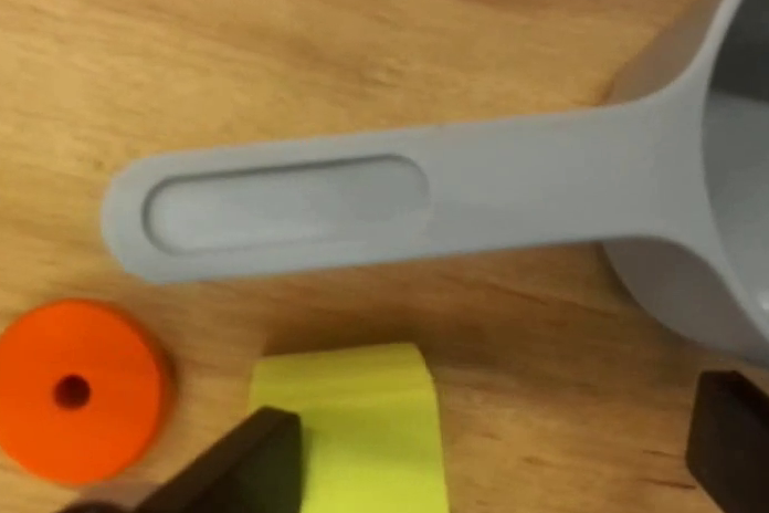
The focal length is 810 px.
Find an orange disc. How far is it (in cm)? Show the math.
Pixel: (76, 386)
Endpoints: (5, 332), (145, 449)
Span in pixels = sqrt((145 - 5)**2 + (449 - 332)**2) = 182 px
True span ~ 3.6 cm
Depth = focal length * true span / span in pixels = 810 * 3.6 / 182 = 16.0 cm
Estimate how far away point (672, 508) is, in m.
0.18
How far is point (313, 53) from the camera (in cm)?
17.0
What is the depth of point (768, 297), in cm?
17.6
